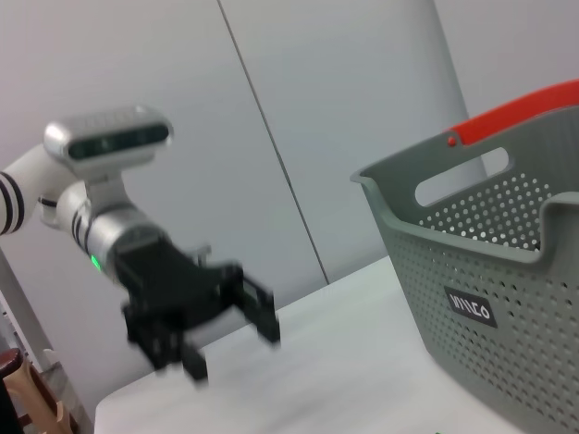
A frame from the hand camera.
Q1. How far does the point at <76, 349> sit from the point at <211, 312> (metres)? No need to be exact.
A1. About 0.43 metres

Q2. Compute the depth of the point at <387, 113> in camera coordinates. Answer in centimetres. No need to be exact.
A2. About 87 centimetres

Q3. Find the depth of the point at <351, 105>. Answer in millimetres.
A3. About 859 millimetres

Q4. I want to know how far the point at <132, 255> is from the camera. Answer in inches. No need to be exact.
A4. About 18 inches

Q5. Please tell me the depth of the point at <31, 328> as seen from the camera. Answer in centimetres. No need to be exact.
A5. About 266 centimetres

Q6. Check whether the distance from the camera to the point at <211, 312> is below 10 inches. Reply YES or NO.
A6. NO

